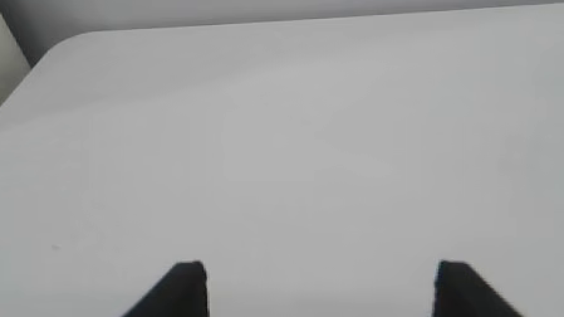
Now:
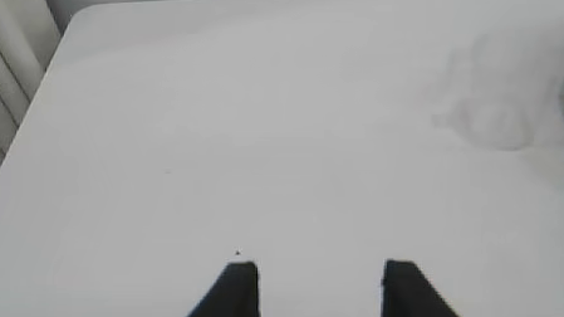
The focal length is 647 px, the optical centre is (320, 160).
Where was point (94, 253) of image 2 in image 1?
out of view
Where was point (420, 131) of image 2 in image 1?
out of view
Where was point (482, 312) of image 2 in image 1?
out of view
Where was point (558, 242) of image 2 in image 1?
out of view
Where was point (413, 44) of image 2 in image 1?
out of view
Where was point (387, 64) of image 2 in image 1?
out of view
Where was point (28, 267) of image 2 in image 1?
out of view
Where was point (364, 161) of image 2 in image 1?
out of view
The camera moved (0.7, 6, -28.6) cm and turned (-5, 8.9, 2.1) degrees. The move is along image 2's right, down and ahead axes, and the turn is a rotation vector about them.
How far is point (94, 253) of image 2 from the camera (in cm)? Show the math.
Same point in image 1: out of view, so can't triangulate
Estimated depth ≈ 46.2 cm
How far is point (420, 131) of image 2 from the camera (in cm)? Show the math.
Same point in image 1: out of view, so can't triangulate
Estimated depth ≈ 54.0 cm
